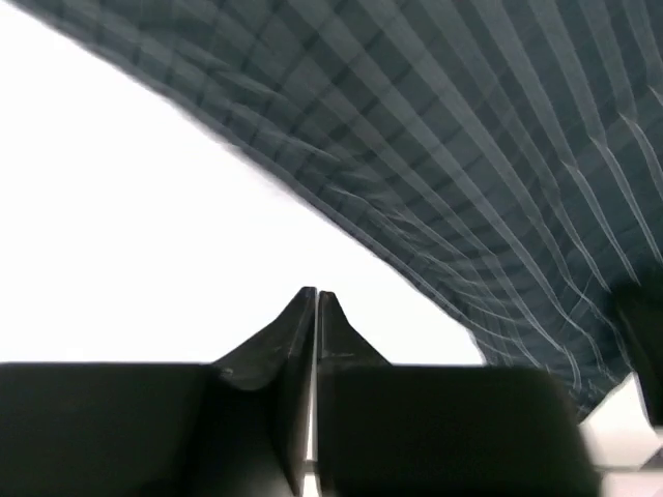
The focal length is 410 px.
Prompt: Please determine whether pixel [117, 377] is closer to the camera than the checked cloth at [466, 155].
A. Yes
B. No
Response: A. Yes

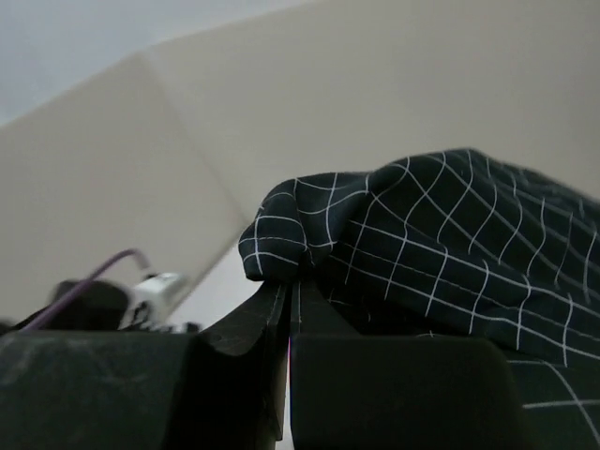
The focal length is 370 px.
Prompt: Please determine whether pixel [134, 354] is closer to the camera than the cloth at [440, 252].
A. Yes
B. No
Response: A. Yes

